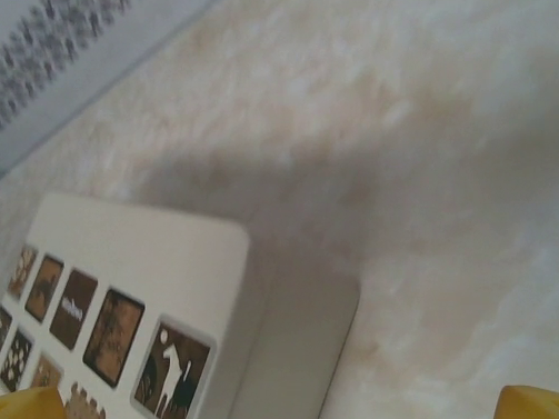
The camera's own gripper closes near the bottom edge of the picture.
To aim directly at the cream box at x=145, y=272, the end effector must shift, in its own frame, down.
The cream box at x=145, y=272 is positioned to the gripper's left.
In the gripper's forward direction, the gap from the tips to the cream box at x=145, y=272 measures 4 in.
